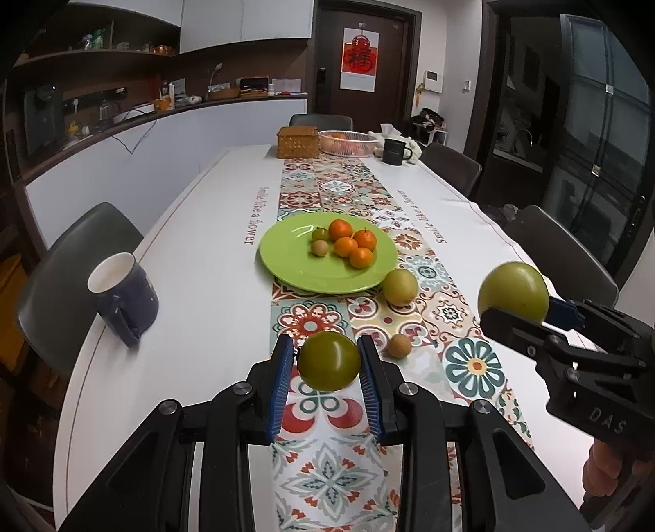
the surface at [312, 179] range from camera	68.6 centimetres
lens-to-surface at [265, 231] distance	46.4 centimetres
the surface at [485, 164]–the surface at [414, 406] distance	221.3 centimetres
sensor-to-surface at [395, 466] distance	18.0 centimetres
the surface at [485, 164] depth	159.1 centimetres
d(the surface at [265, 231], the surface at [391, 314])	28.1 centimetres
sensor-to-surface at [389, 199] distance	61.4 centimetres
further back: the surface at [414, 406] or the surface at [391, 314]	the surface at [391, 314]
